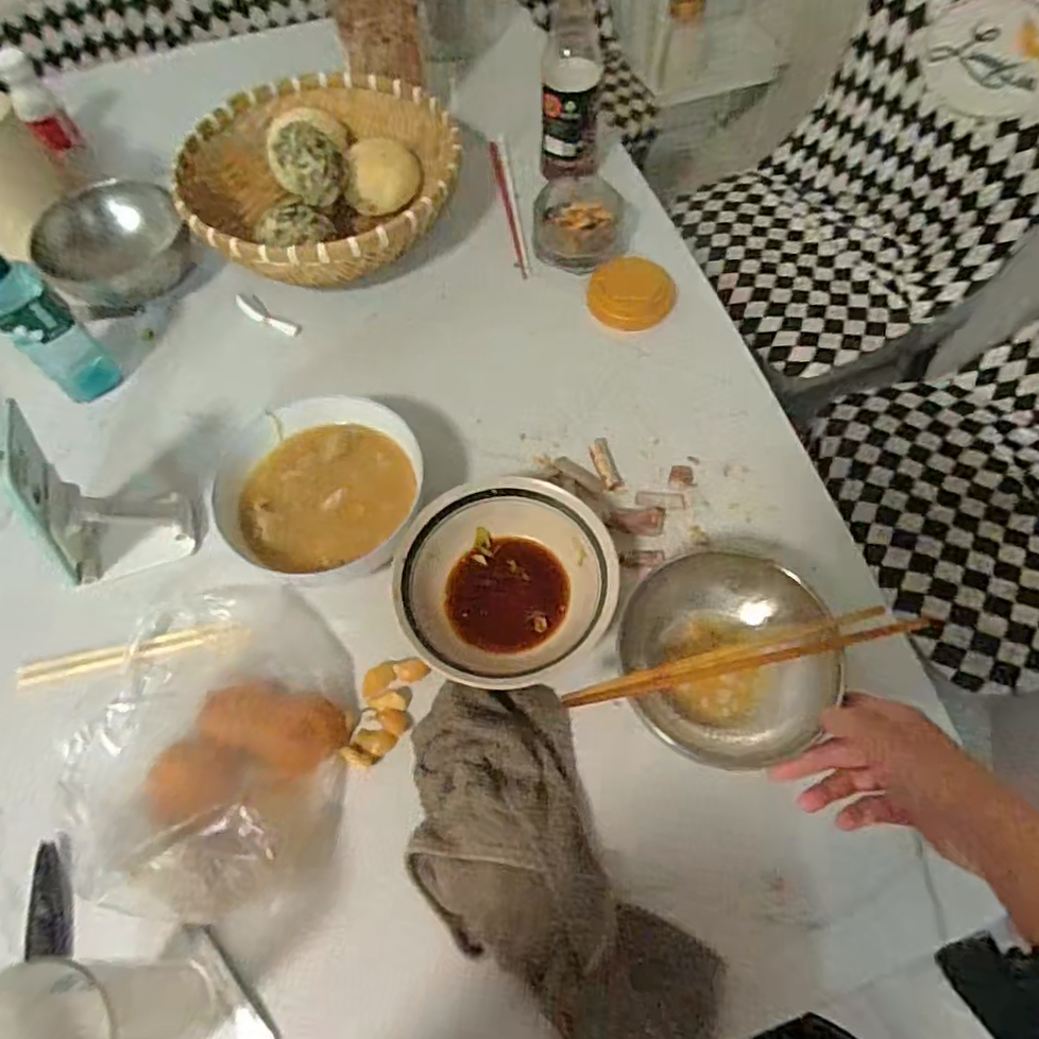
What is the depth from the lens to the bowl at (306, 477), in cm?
58.2
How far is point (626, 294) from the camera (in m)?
0.694
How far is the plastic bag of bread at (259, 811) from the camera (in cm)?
49.7
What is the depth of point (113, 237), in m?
0.688
